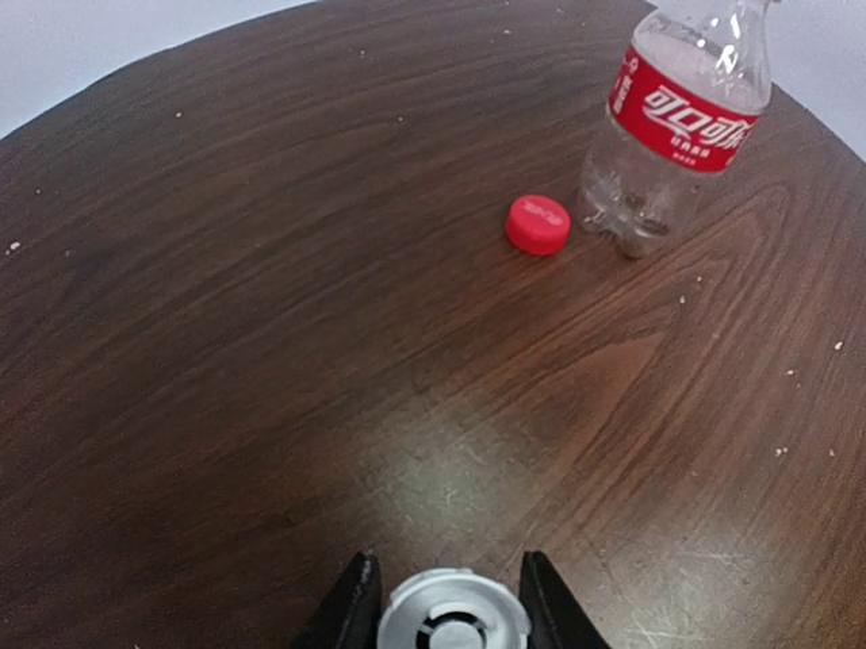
If the image is read out row by row starting from the top, is the white cap at pixel x=447, y=607 reached before the labelled bottle at pixel x=693, y=88?
=> no
If you stuck a marker halfway between the labelled bottle at pixel x=693, y=88 and the white cap at pixel x=447, y=607, which side of the marker would the labelled bottle at pixel x=693, y=88 be on, left or right?
=> right
If the column index for the labelled bottle at pixel x=693, y=88 were accidentally copied from the red cap at pixel x=539, y=222, would it be too large or too small, with columns numbered left to right?
=> too small
When the gripper slides sideways to push the red cap at pixel x=539, y=222, which side of the gripper trails, right or left, from the camera's view?
=> left
If the picture were rotated 90 degrees to the right, would the white cap at pixel x=447, y=607 sit below or above the red label at pixel x=684, y=127?
=> above
When laying out callouts, which side of the red label at pixel x=684, y=127, right or left, is farther from the gripper?
=> right
